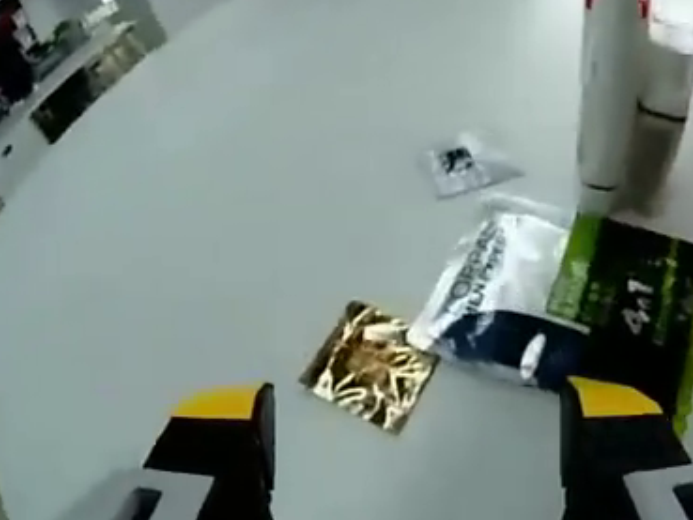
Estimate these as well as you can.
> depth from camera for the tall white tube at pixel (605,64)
129 millimeters
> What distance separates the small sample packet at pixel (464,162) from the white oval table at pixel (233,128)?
271 millimeters
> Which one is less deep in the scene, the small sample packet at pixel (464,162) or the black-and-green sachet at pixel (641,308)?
the black-and-green sachet
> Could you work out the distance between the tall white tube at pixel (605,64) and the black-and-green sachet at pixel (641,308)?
130 millimeters
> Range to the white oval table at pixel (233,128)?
421 millimeters
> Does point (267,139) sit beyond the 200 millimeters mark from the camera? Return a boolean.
true
